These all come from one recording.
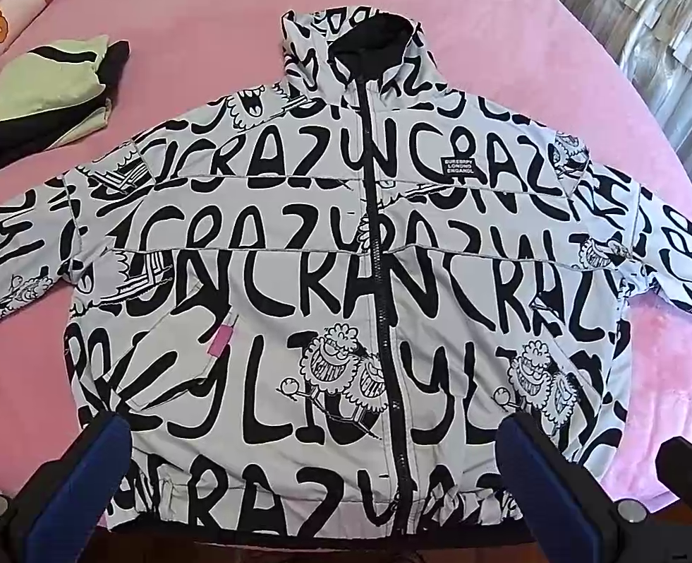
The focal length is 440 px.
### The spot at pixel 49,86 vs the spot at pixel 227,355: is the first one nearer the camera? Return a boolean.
False

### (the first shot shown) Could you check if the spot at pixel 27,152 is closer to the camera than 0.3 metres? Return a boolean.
False

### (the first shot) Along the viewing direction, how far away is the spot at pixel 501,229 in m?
Roughly 0.489 metres.

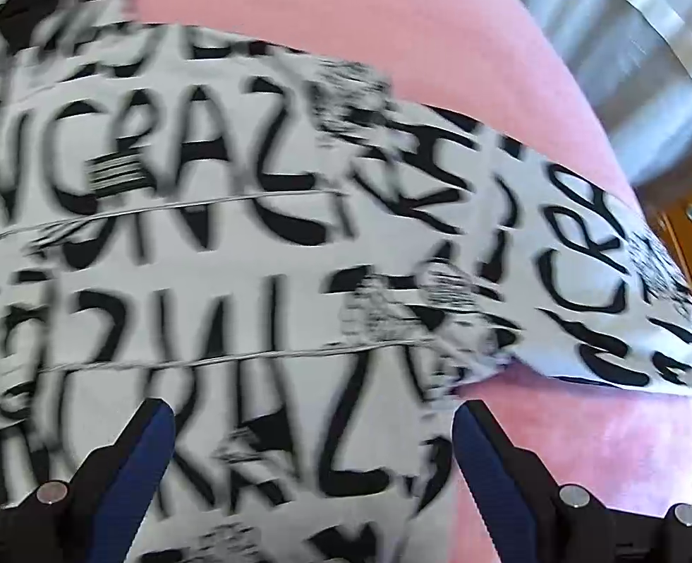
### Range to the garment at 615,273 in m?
Roughly 0.342 metres.

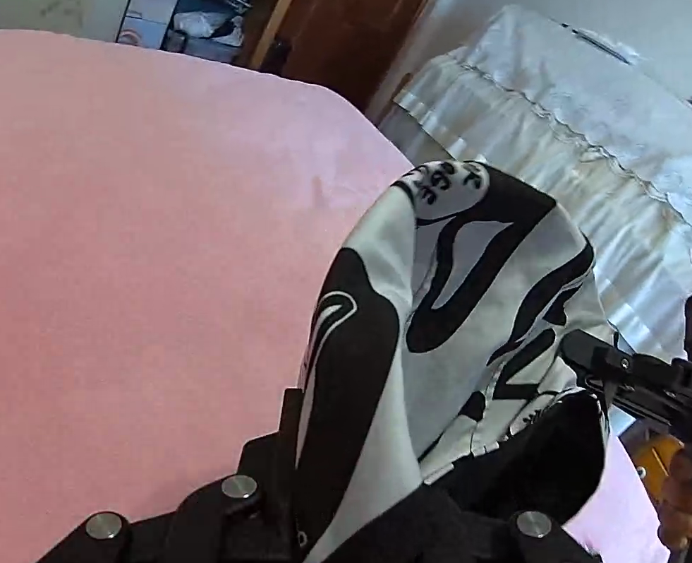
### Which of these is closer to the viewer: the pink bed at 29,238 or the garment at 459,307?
The garment.

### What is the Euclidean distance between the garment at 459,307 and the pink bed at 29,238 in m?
Roughly 0.386 metres.

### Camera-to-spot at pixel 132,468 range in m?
Roughly 0.238 metres.

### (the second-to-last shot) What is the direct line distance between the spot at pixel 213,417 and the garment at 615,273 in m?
Roughly 0.350 metres.

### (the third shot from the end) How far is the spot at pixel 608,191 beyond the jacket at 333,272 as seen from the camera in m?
Roughly 0.082 metres.

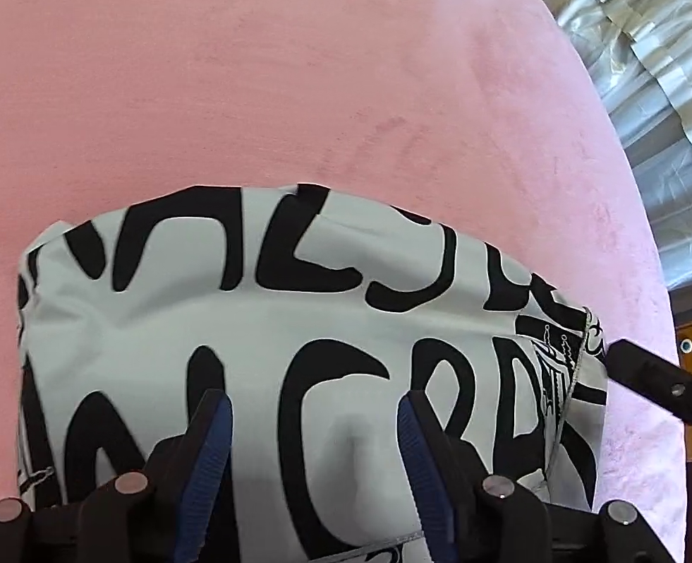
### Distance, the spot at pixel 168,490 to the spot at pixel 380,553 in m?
Roughly 0.116 metres.

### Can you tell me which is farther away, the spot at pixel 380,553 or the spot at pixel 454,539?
The spot at pixel 380,553.

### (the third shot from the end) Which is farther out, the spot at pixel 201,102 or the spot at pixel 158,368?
The spot at pixel 201,102.

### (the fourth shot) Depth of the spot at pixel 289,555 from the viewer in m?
Roughly 0.139 metres.

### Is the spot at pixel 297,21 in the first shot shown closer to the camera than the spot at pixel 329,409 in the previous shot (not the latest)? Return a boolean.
False

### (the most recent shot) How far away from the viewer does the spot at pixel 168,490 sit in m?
Roughly 0.071 metres.

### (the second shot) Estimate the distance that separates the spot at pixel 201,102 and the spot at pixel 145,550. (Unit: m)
Roughly 0.310 metres.

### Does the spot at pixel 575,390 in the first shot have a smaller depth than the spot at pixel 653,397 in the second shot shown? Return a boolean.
False

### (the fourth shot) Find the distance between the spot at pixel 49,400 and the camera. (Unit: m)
Roughly 0.132 metres.

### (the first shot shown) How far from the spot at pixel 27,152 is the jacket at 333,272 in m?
Roughly 0.536 metres.

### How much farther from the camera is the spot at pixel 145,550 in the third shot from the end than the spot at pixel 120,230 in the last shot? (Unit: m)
0.035 metres.

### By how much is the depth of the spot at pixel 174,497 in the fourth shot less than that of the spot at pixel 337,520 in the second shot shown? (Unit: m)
0.157 metres.

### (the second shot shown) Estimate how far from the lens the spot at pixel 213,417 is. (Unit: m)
Roughly 0.230 metres.

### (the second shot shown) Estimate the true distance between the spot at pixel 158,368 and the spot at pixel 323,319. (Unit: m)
Roughly 0.105 metres.

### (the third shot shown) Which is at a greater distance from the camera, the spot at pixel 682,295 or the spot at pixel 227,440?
The spot at pixel 682,295.

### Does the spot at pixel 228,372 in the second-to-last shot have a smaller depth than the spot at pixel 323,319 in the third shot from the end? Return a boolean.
False

